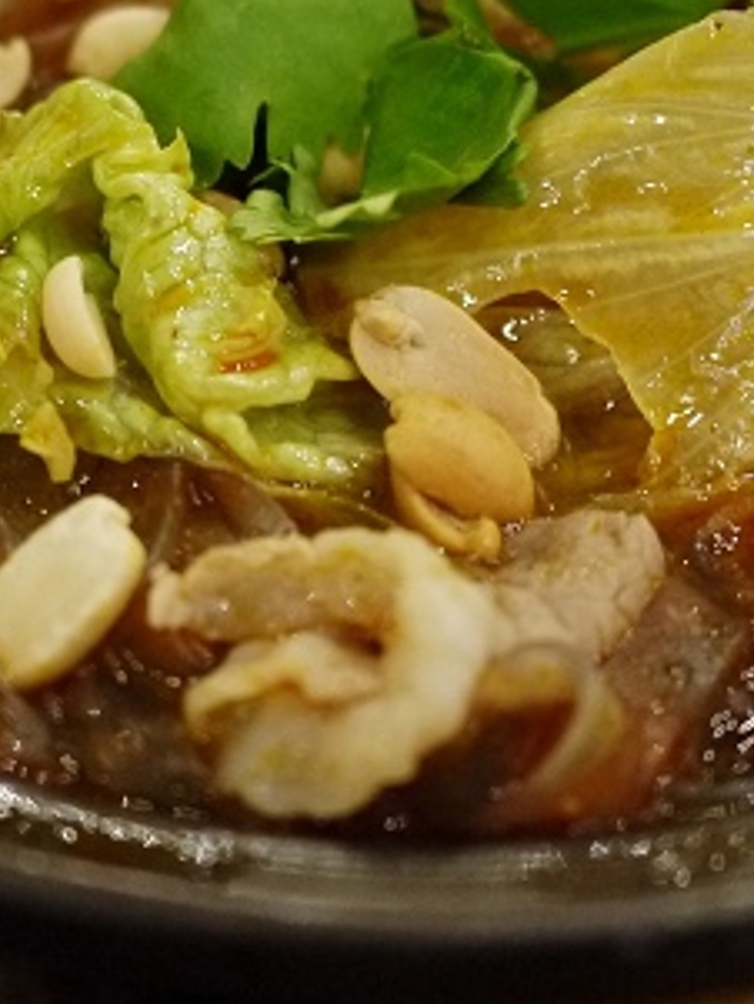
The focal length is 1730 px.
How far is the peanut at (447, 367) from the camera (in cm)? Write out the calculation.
Edge pixels: (349, 327), (558, 416)
Physical size ~ 1.7 cm
Size in the image = sqrt((558 - 349)**2 + (416 - 327)**2) = 227 px
Depth = focal length * physical size / size in the image = 1730 * 1.7 / 227 = 13.0 cm
